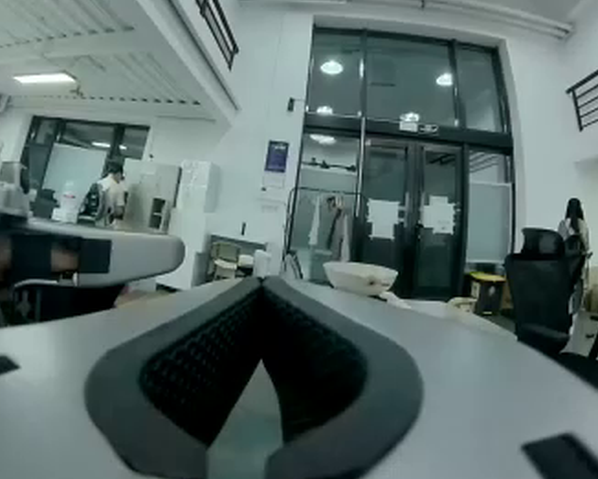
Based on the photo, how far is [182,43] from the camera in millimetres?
1856

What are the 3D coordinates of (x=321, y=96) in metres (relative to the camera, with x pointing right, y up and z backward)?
(0.394, 2.143, -3.856)

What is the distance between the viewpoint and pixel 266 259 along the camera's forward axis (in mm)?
1366

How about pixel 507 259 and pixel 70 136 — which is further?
pixel 70 136

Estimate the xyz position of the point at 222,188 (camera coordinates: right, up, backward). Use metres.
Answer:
(-1.011, 0.653, -3.583)

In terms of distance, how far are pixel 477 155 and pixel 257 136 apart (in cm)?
334.4

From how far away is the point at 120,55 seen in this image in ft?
7.228

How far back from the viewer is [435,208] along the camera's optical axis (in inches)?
149.35

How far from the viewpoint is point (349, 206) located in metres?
3.818

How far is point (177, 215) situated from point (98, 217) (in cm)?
91.9

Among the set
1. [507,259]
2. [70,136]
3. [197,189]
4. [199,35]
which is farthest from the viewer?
[70,136]

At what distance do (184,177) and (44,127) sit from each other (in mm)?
3861

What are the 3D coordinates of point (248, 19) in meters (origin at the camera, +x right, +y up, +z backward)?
(-0.765, 3.465, -3.450)

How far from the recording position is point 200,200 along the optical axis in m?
3.257

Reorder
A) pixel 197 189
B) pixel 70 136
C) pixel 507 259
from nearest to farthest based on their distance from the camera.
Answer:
1. pixel 507 259
2. pixel 197 189
3. pixel 70 136

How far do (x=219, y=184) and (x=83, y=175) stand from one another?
8.789ft

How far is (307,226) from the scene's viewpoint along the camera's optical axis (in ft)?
12.186

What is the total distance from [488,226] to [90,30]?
5.554 meters

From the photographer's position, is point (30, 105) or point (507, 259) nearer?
point (507, 259)

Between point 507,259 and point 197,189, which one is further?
point 197,189

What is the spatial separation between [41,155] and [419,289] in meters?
6.905

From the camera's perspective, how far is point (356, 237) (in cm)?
384.3

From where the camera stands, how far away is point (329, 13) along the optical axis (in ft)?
11.247
